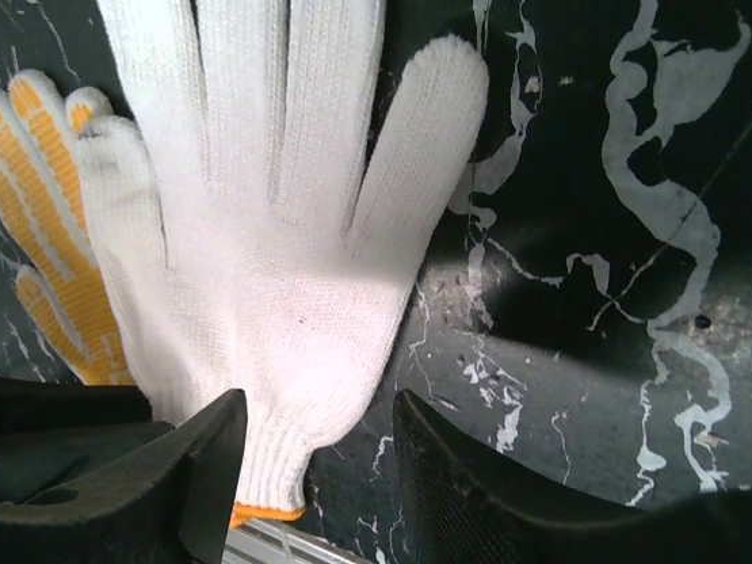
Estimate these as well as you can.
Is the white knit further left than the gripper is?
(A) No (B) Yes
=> (B)
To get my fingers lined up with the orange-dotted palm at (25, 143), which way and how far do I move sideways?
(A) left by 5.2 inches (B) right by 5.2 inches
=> (A)
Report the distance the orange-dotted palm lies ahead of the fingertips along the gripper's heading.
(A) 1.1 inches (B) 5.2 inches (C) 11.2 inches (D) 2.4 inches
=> (B)
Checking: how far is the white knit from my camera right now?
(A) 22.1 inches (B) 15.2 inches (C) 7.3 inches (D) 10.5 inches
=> (C)
